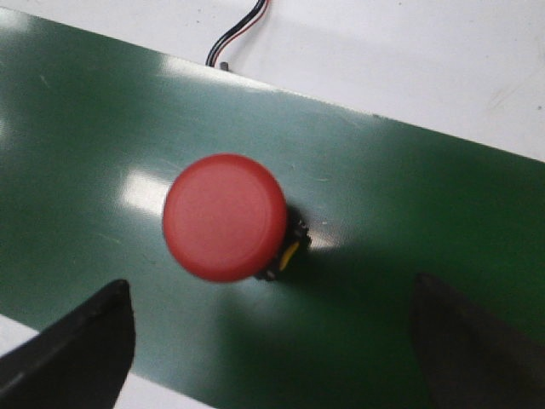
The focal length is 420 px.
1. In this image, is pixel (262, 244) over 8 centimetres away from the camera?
Yep
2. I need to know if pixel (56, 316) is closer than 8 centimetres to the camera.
Nope
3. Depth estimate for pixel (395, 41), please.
Approximately 27.8 centimetres
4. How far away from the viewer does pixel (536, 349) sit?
Approximately 7.7 centimetres
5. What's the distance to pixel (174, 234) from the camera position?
Approximately 10.8 centimetres
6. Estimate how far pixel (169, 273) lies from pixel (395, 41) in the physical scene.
Approximately 20.5 centimetres
